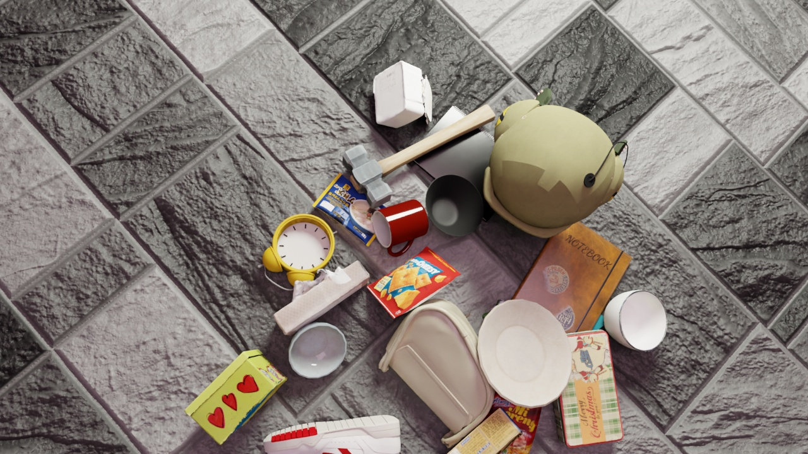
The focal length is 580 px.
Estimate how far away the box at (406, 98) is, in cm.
116.9
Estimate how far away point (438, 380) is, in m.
1.001
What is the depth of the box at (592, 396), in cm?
108.2
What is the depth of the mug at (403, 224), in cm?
110.6
